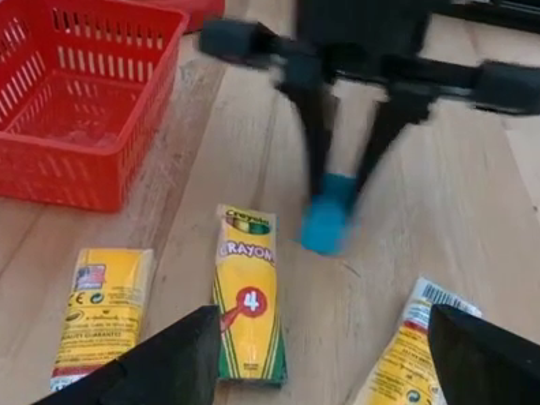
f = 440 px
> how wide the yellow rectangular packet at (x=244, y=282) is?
30 millimeters
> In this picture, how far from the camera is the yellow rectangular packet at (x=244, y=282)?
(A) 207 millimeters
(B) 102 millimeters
(A)
